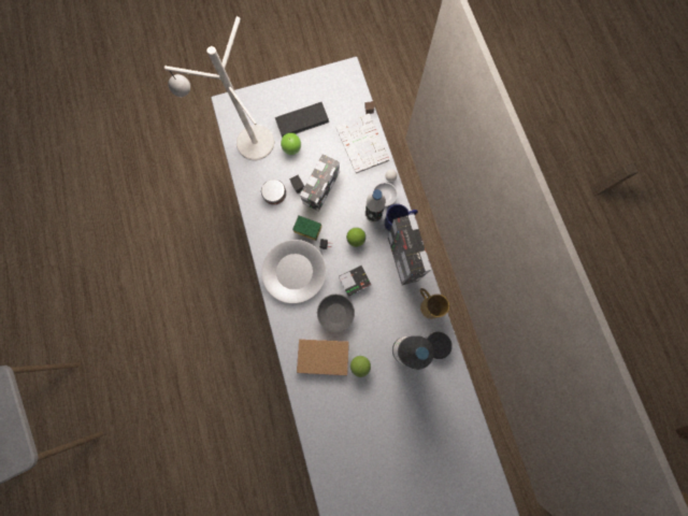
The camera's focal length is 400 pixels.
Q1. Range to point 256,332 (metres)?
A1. 2.1 m

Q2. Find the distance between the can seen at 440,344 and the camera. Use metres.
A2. 1.3 m

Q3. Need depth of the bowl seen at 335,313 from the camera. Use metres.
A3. 1.3 m

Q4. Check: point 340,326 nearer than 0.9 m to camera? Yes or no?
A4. no

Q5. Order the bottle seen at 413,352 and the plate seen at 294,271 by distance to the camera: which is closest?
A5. the bottle

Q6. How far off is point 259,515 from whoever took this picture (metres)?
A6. 1.9 m

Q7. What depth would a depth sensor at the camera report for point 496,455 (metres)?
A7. 1.2 m

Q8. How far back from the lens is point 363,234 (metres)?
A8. 1.3 m

